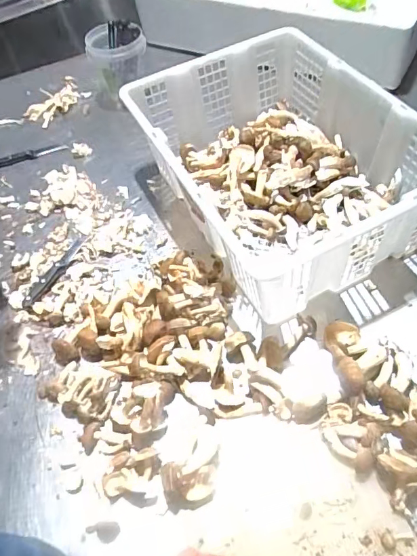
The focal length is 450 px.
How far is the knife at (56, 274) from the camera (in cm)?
72.6
